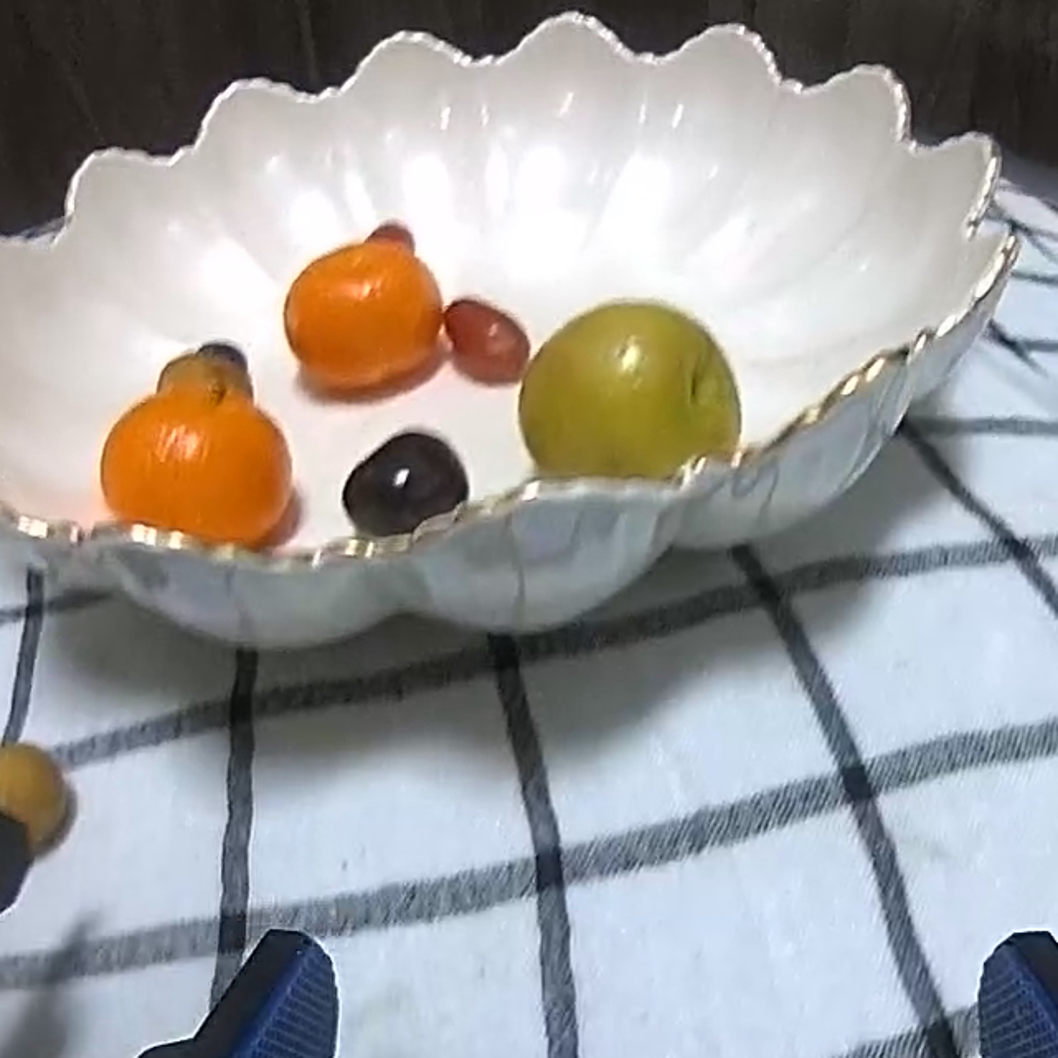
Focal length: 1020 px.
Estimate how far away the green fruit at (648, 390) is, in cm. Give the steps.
Actual size ≈ 4.6 cm
Endpoints: (519, 390), (736, 390)
Size in pixels = 736 − 519 = 217 px
Depth = focal length × actual size / size in pixels = 1020 × 4.6 / 217 = 21.6 cm
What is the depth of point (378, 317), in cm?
25.6
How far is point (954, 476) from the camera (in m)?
0.249
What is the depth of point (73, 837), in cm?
18.7
